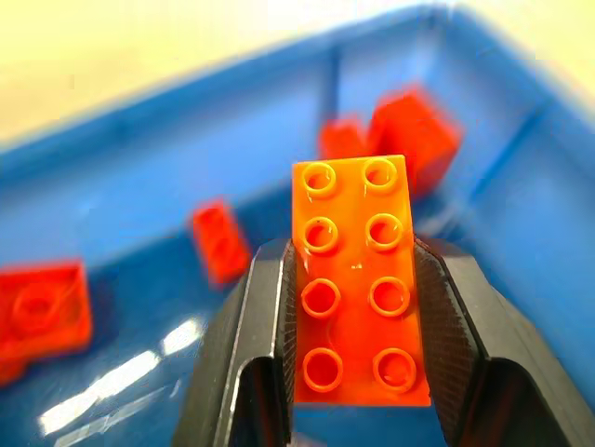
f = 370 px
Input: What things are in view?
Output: Toy bricks, gripper fingers, blue bin, pale surface
Input: Does the camera see the orange eight-stud brick near (354, 278) from a shorter distance than the surface at (60, 395)? True or false?
Output: true
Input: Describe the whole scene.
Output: Two dark gripper fingers hold an orange brick with eight round studs in sharp focus. Behind it, a blue bin with several red bricks is blurred. A pale yellowish surface shows beyond the bin's edge.
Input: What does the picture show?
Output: A dark gripper holds an orange toy brick above a blue bin with red bricks in it.
Input: please estimate depth for the surface at (221, 213)
Output: 134 millimetres or so.
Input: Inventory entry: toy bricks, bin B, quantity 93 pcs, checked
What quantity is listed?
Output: 93 pcs
